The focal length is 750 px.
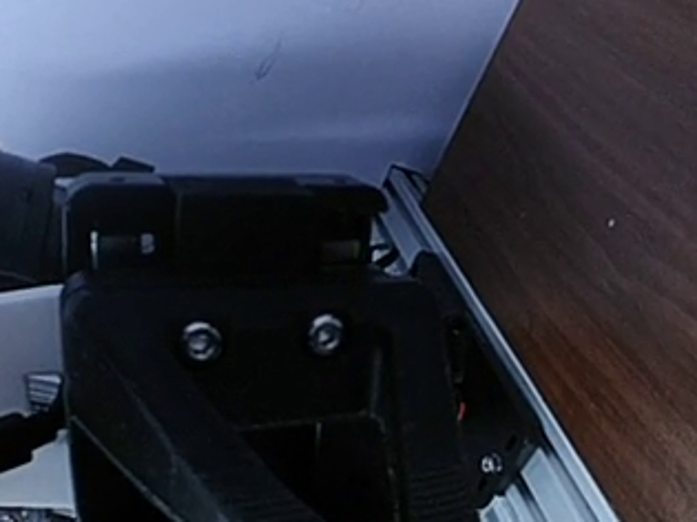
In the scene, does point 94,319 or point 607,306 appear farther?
point 607,306

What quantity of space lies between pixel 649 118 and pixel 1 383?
0.345 meters

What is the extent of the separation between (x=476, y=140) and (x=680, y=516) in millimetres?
314

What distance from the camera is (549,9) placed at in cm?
48.3

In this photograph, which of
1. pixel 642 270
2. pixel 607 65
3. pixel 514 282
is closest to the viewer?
pixel 642 270

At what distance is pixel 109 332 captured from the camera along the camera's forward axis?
112 millimetres

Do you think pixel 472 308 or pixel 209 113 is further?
pixel 209 113

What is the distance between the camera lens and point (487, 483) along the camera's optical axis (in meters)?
0.420

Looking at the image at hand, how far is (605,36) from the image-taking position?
0.421m

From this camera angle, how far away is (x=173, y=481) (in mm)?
97

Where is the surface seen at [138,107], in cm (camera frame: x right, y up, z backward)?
(-16.9, 12.1, -57.7)

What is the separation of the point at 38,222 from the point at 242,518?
0.128m

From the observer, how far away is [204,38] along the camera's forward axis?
1.823 feet

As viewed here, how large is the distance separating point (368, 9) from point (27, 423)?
49.4 centimetres

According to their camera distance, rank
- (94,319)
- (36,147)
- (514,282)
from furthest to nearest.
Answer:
(36,147), (514,282), (94,319)

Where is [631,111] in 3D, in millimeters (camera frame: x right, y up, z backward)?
(156, 82, -389)

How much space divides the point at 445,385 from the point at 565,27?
1.328 ft

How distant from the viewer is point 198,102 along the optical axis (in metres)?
0.585

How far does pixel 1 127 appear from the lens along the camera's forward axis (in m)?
0.560

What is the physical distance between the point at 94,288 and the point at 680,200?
305 millimetres

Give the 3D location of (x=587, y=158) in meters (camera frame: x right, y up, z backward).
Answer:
(0.138, 0.059, -0.416)

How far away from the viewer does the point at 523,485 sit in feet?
1.334
